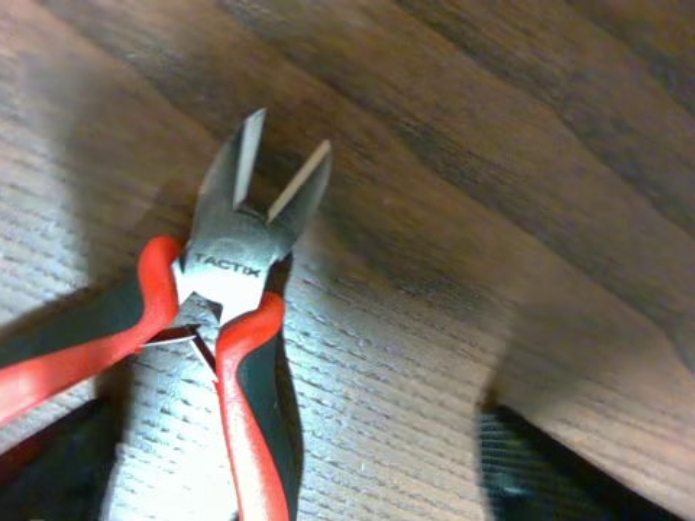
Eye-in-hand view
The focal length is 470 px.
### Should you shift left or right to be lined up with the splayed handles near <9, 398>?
left

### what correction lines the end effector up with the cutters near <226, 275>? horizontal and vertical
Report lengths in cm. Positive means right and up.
(-1.0, +3.9)

